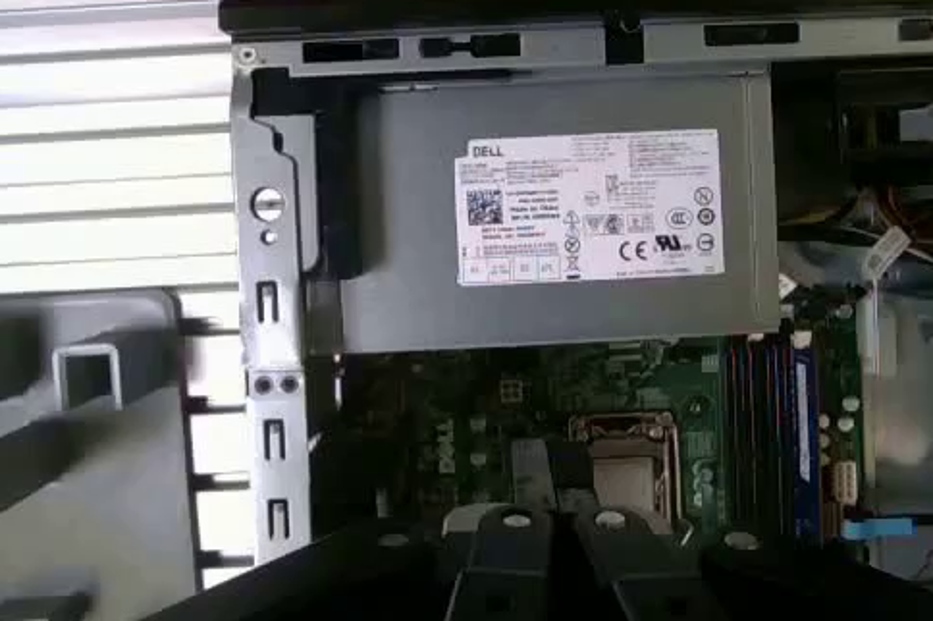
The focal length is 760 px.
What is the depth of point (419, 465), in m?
0.363
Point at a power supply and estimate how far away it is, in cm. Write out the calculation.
Location: (542, 228)
Edge pixels: (295, 196), (771, 172)
Apparent span = √((771 - 295)² + (196 - 172)²) = 477 px
True span ≈ 13.7 cm
Distance = focal length × true span / apparent span = 760 × 13.7 / 477 = 21.8 cm
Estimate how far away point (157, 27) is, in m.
0.375
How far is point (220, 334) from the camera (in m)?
0.379
